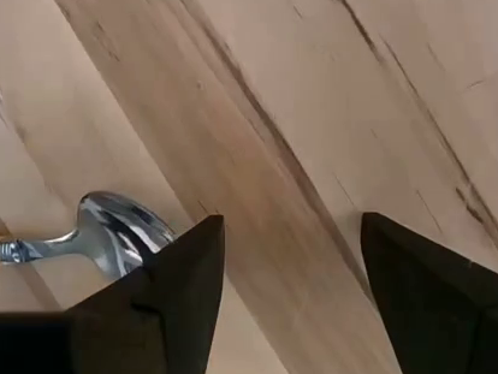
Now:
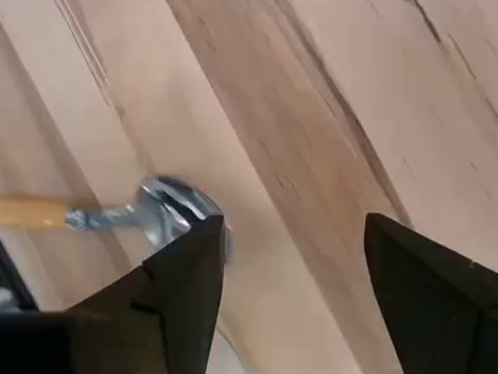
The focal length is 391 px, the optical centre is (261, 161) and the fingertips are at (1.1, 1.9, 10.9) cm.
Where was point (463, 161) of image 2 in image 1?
[406, 185]
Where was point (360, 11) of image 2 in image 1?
[280, 12]
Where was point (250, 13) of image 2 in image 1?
[155, 18]
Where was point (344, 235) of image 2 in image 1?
[280, 265]
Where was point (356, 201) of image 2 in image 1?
[290, 229]
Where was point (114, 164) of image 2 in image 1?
[26, 194]
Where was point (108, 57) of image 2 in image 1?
out of view
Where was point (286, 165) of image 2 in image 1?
[211, 191]
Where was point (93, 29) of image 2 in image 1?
out of view
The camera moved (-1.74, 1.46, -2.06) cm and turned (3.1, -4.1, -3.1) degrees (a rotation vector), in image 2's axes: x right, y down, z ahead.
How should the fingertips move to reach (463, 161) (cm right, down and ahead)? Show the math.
Same point in image 1: (406, 185)
Lens distortion: small
Without the rotation = (406, 185) rotated by (-3.1, 4.1, 3.1) degrees = (437, 216)
Parallax in y = 216 - 161 = 55 px
Pixels from centre = 216 - 161 = 55 px
Depth = (focal length * move down - pixels from centre * move ahead) / parallax = (391 * 1.46 - 55 * (-2.06)) / 55 = (570.86 - (-113.3)) / 55 = 684.16 / 55 = 12.4 cm
Right of the camera = (x - centre x) * depth / focal length = (463 - 261) * 12.4 / 391 = 6.4 cm
Down from the camera = (y - centre y) * depth / focal length = (161 - 161) * 12.4 / 391 = 0.0 cm
From the fingertips = (right, down, depth) - fingertips = (6.4, 0.0, 12.4) - (1.1, 1.9, 10.9) = (5.3, -1.9, 1.5) cm
Is that point where the fingertips would close? no
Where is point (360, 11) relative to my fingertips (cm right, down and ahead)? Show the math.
Same point in image 1: (280, 12)
Lens distortion: small
Without the rotation = (280, 12) rotated by (-3.1, 4.1, 3.1) degrees = (315, 37)
Parallax in x = 315 - 360 = -45 px
Pixels from centre = 315 - 261 = 54 px
Depth = (focal length * move right - pixels from centre * move ahead) / parallax = (391 * (-1.74) - 54 * (-2.06)) / (-45) = (-680.34 - (-111.24)) / (-45) = -569.1 / (-45) = 12.6 cm
Right of the camera = (x - centre x) * depth / focal length = (360 - 261) * 12.6 / 391 = 3.2 cm
Down from the camera = (y - centre y) * depth / focal length = (11 - 161) * 12.6 / 391 = -4.8 cm
From the fingertips = (right, down, depth) - fingertips = (3.2, -4.8, 12.6) - (1.1, 1.9, 10.9) = (2.1, -6.7, 1.7) cm
Is that point where the fingertips would close? no
